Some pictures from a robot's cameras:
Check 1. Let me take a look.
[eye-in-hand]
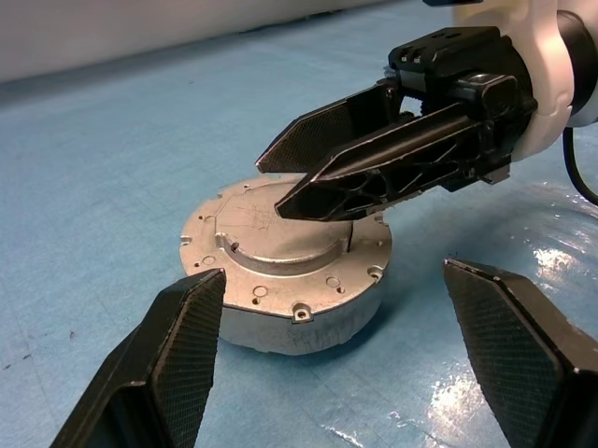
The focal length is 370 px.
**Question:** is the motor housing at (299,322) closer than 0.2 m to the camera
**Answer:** Yes.

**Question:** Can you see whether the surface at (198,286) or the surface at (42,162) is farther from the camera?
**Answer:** The surface at (42,162).

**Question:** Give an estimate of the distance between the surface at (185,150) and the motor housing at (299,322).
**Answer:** About 0.213 m.

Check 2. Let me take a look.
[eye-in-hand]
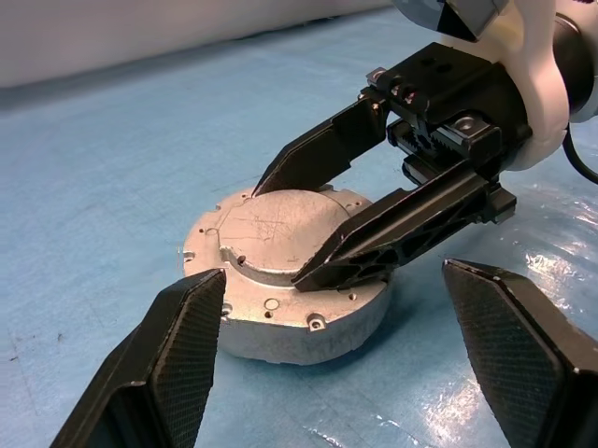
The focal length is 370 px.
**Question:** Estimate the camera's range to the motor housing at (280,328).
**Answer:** About 0.128 m.

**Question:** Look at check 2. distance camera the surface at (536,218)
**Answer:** About 0.218 m.

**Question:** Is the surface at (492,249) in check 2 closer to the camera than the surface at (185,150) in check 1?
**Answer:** Yes.

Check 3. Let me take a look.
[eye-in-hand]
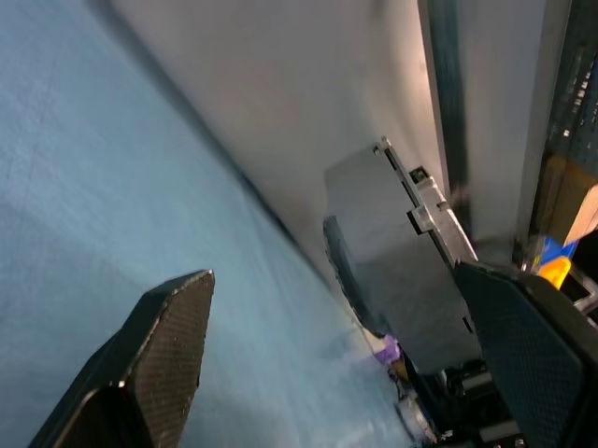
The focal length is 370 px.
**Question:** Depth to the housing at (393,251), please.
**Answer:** About 0.113 m.

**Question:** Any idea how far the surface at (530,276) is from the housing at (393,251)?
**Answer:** About 0.041 m.

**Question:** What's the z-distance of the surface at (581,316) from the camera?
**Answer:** About 0.067 m.

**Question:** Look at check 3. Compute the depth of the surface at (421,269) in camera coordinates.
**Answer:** About 0.111 m.

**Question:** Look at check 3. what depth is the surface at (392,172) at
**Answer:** About 0.122 m.

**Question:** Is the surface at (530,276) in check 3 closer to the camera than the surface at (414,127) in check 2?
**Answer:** Yes.

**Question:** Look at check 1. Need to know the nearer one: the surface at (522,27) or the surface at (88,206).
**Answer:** The surface at (522,27).

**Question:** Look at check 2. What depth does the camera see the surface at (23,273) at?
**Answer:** About 0.201 m.

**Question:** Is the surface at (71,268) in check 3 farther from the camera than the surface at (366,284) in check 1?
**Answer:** Yes.

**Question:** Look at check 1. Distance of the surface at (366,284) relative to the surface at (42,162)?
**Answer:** About 0.289 m.

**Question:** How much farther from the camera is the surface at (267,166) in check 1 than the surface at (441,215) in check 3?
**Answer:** 0.051 m.

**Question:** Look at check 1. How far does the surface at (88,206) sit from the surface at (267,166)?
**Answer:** About 0.148 m.

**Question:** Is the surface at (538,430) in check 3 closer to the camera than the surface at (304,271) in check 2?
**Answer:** Yes.

